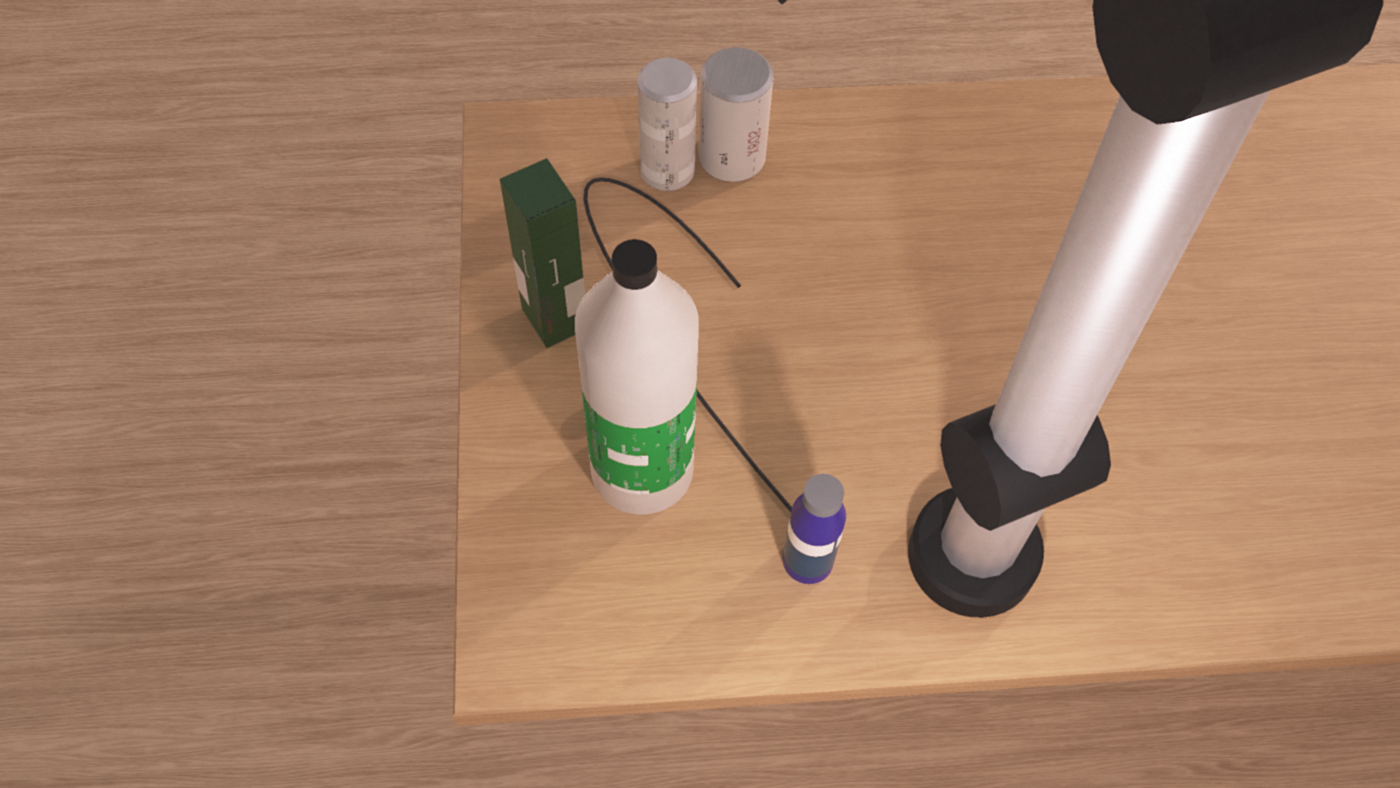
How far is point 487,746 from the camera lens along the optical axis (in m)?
1.639

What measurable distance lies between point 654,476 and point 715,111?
0.361 meters

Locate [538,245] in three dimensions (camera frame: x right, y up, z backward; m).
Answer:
(-0.130, 0.119, -1.082)

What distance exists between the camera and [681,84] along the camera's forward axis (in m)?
1.196

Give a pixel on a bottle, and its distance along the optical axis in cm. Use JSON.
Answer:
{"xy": [638, 382], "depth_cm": 94.2}

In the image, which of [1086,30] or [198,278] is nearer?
[198,278]

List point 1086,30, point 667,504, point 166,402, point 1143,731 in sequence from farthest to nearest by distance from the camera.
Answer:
point 1086,30
point 166,402
point 1143,731
point 667,504

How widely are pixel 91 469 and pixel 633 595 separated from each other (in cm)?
104.6

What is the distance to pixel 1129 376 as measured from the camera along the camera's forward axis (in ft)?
3.979

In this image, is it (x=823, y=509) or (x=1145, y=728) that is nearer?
(x=823, y=509)

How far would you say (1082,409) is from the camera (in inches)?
33.13

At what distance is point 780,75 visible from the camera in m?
2.184

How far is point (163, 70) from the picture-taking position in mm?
2162

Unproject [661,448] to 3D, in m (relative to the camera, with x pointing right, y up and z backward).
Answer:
(-0.030, -0.042, -1.038)

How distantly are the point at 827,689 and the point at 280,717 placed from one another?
86.5 cm

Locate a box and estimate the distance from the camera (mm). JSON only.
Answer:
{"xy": [545, 249], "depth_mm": 1091}

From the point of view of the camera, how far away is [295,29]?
2.211 metres

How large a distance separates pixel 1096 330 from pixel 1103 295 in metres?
0.033

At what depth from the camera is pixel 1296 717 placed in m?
1.678
